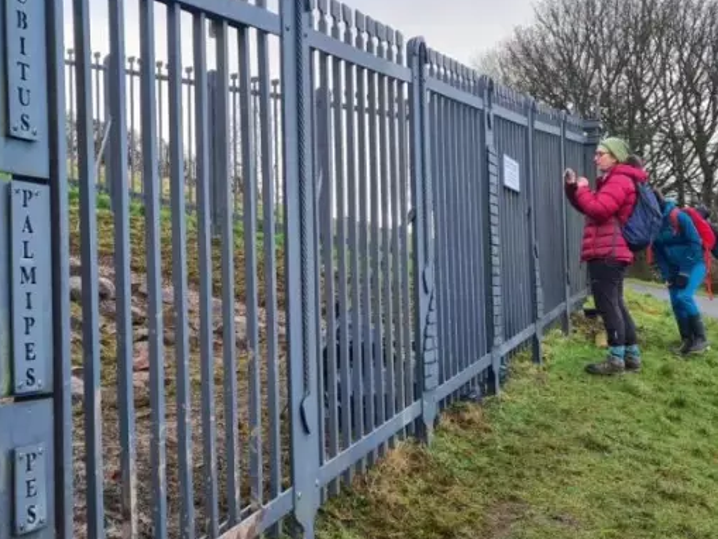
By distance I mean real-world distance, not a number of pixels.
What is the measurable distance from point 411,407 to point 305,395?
1.40 m

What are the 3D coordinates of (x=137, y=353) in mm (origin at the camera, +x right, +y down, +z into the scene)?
(-1345, 510, 5558)

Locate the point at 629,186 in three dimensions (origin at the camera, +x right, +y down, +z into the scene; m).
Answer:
(2.17, -0.66, 7.72)

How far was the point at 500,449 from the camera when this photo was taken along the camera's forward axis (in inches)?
218

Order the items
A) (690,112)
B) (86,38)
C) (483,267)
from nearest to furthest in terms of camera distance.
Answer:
(86,38) → (483,267) → (690,112)

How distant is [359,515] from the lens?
4.15 m

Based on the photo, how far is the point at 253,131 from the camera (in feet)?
11.3

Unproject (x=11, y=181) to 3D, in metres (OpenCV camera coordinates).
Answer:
(-0.75, -0.19, 1.97)

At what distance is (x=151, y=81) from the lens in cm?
264

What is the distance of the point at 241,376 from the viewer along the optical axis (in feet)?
16.3

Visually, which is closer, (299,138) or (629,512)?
(299,138)

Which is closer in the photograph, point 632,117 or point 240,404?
point 240,404

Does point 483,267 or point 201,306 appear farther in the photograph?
point 483,267

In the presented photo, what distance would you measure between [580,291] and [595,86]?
19456 mm

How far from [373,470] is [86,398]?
2.33m

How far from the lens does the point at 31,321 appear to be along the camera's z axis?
201cm

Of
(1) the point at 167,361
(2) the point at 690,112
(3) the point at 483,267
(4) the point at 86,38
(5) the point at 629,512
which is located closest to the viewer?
(4) the point at 86,38

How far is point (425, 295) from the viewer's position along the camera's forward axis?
5177mm

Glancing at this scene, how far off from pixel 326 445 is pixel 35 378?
215cm

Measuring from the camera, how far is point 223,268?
315cm

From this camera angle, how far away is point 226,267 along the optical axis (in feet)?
10.4

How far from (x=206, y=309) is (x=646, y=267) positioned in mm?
25662

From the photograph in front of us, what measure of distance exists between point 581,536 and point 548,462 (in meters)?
1.01
